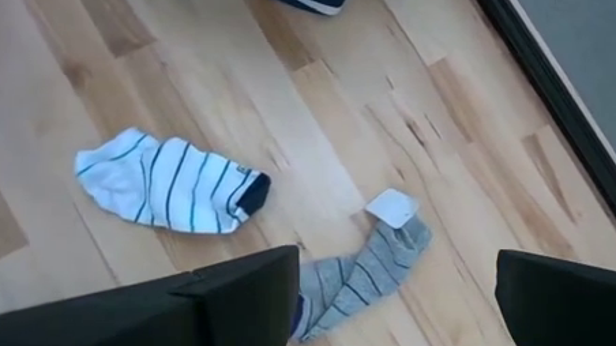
Figure out whether the grey sock near (359, 273) or the point at (314, 36) is nearer the camera.
Answer:
grey sock near (359, 273)
What's the distance from my viewpoint to the point at (320, 245)? (Unit: centimeters) Leave out the unit.
Answer:
40.8
What's the depth to the point at (496, 130)? (Unit: centimeters) Leave out the unit.
Answer:
44.7
Q: distance between the point at (314, 36) and the grey sock near (359, 273)? (Unit: centimeters) Leave out the unit.
Answer:
23.9
